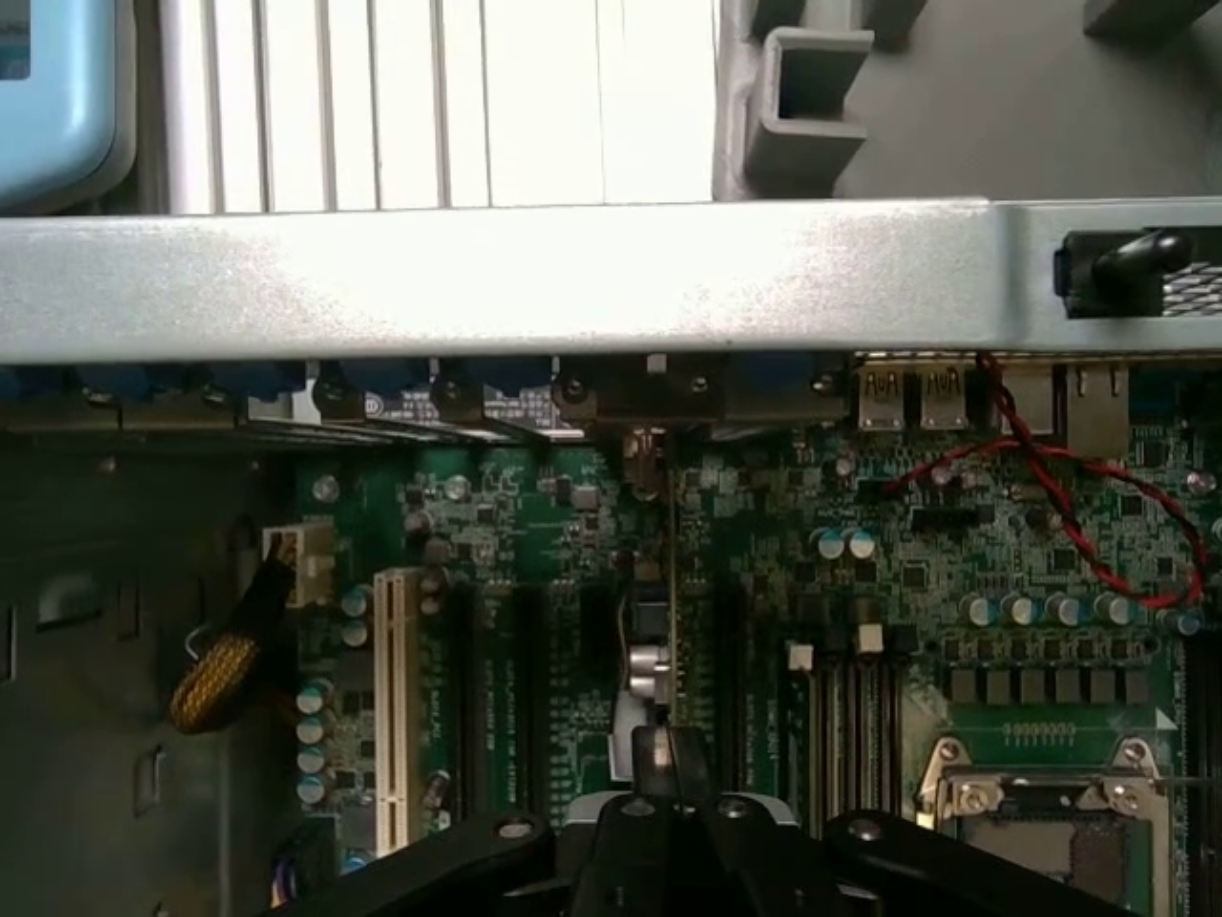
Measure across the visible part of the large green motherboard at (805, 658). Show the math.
Real size ≈ 27.4 cm
Edges: (301, 626), (1183, 683)
Apparent size = √((1183 - 301)² + (683 - 626)²) = 884 px
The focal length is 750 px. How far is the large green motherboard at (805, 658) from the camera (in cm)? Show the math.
Distance from the camera = focal length × real size / apparent size = 750 × 27.4 / 884 = 23.2 cm
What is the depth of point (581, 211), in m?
0.084
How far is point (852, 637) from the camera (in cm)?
22.0
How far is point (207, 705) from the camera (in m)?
0.170
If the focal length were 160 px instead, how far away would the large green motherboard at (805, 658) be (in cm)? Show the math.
Distance from the camera = focal length × real size / apparent size = 160 × 27.4 / 884 = 5.0 cm
